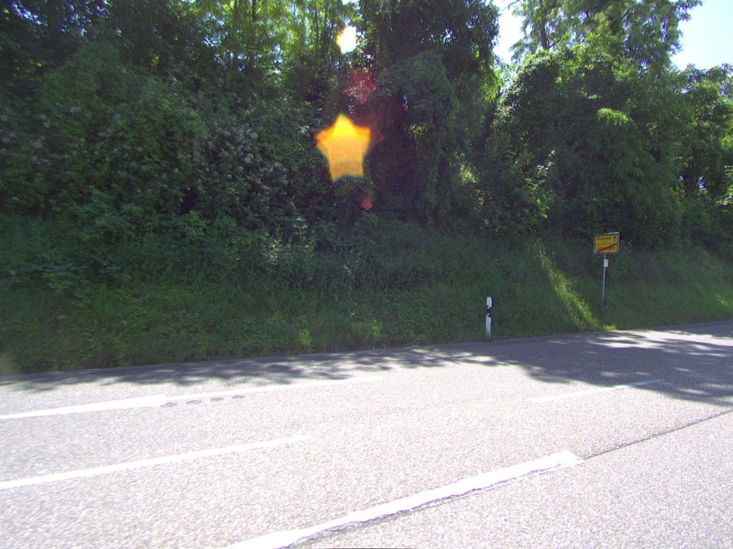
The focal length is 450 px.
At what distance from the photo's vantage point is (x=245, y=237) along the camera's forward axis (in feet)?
39.9

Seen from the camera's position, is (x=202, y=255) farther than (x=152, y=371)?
Yes

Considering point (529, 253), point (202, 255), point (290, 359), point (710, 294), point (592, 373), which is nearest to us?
point (592, 373)

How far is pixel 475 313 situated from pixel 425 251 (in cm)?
256

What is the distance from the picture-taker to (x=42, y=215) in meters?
10.6

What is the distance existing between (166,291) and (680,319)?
17.8 meters

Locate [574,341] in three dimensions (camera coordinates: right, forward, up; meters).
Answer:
(5.25, 11.34, -1.64)

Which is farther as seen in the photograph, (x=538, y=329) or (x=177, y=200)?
(x=538, y=329)

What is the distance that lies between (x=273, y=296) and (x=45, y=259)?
4.60m

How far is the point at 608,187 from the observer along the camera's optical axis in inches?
762

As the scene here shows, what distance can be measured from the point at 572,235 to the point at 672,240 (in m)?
6.45

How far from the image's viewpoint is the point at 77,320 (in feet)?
27.6

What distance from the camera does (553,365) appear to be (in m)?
8.37

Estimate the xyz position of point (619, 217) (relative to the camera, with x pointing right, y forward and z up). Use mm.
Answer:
(11472, 20390, 2512)

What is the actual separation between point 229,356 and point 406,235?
745cm

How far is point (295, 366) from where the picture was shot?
327 inches

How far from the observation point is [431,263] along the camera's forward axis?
13947mm

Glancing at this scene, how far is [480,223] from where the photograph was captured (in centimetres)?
1650

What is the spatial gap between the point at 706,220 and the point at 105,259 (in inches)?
1090

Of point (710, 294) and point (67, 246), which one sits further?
point (710, 294)

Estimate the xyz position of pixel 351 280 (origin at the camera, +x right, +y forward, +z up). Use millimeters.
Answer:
(-383, 11777, -140)

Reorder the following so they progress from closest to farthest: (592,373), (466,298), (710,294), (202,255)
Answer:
(592,373)
(202,255)
(466,298)
(710,294)

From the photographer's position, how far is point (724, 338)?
12.1 meters
